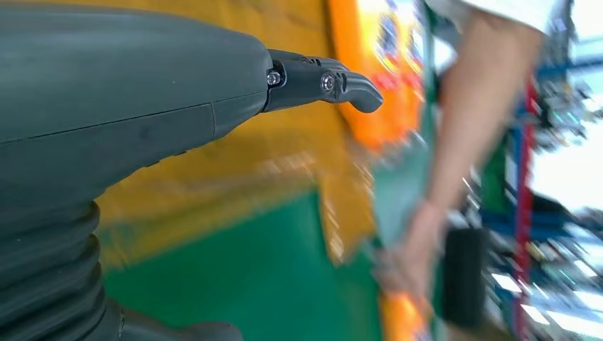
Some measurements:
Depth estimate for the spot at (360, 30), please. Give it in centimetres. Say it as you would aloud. Thirty-two centimetres
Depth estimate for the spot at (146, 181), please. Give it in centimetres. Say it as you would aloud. Twenty centimetres
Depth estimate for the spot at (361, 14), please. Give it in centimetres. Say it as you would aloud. Thirty-two centimetres
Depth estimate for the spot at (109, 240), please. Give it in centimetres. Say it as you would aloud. Eighteen centimetres
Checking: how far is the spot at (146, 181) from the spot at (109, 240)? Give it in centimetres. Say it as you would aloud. Four centimetres
